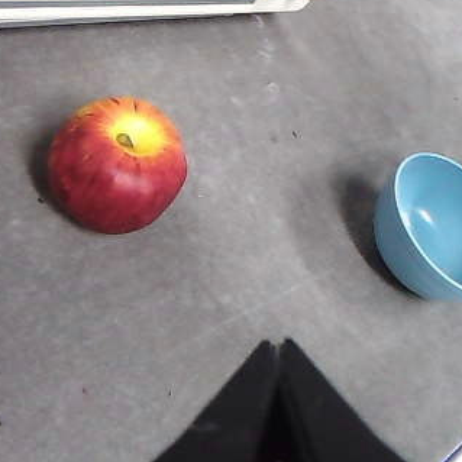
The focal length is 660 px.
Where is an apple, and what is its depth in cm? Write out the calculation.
Position in the image: (118, 162)
Edge pixels: (67, 213), (164, 116)
Size in pixels = √((164 - 67)² + (213 - 116)²) = 137 px
True size ≈ 7.5 cm
Distance = focal length · true size / size in pixels = 660 · 7.5 / 137 = 36.1 cm
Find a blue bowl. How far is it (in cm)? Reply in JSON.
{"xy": [443, 233], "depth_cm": 54.4}
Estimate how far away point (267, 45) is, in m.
0.567
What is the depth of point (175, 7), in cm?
47.4
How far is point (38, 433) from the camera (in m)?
0.315
